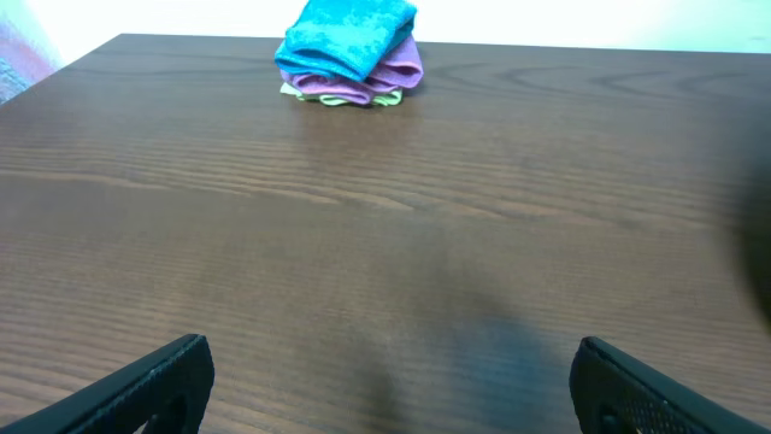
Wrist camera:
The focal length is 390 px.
Direction to move the gripper sideways, toward the purple cloth at column 398, row 72: right.
To come in line with the gripper, the bright blue cloth at column 343, row 34 has to travel across the image to the right.
